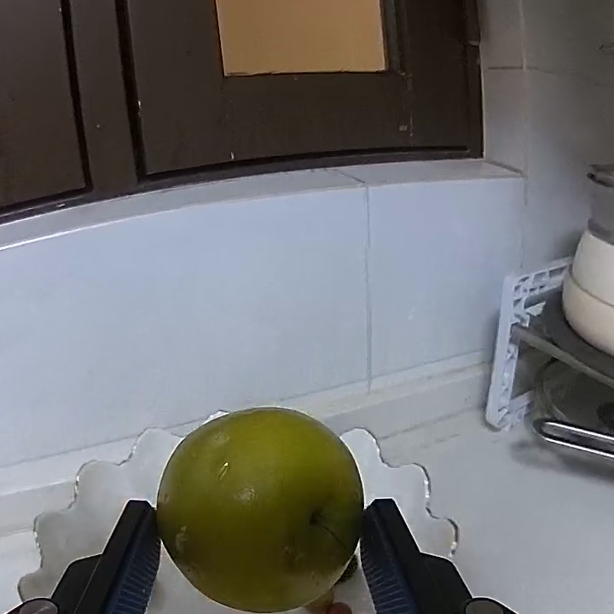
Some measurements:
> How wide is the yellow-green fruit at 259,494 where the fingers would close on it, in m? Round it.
approximately 0.05 metres
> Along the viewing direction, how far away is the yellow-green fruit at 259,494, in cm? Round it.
approximately 10 centimetres
